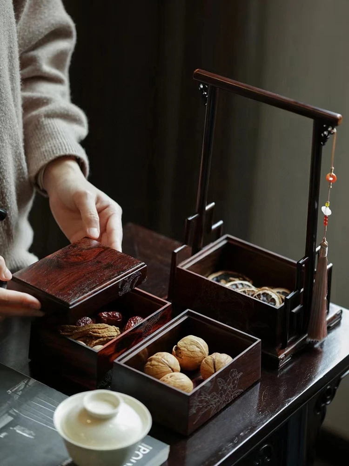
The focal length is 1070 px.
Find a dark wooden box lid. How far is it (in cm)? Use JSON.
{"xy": [80, 276], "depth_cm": 121.6}
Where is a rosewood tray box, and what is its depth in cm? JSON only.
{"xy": [250, 256], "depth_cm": 139.5}
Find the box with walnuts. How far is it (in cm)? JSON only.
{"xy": [188, 370], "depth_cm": 121.3}
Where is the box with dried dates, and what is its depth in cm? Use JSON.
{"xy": [88, 309], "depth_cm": 118.4}
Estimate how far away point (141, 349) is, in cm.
118.2
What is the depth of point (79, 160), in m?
1.48
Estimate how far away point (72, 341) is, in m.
1.19
